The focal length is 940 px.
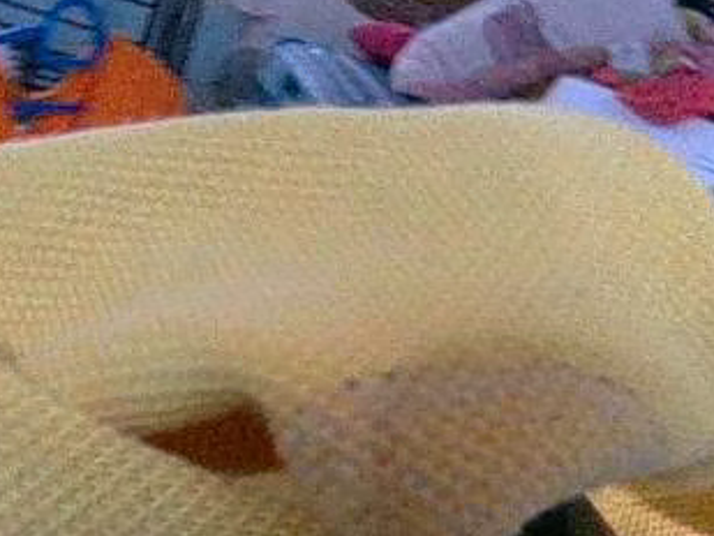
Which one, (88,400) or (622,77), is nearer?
(88,400)

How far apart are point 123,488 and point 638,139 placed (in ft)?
0.137

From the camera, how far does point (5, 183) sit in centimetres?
6.6

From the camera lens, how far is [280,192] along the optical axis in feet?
0.213

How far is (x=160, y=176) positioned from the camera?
0.066m

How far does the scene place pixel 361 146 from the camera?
0.067 meters

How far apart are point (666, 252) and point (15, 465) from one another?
43 mm

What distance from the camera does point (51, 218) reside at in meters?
0.064

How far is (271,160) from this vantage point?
0.067 meters

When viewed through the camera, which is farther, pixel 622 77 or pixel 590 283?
pixel 622 77

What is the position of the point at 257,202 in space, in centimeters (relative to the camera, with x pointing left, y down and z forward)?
(0.7, -0.4, 6.5)

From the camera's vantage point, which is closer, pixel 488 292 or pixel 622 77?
pixel 488 292

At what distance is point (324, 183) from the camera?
0.214 feet

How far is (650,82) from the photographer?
4.084 ft

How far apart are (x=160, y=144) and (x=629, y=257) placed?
0.108ft

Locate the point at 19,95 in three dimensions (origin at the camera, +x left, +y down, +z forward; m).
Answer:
(0.299, -0.152, 0.824)

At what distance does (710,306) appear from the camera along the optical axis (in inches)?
2.45

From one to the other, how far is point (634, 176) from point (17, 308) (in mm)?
42

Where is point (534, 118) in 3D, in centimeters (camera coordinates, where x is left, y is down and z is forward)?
(-1.2, -1.0, 6.6)
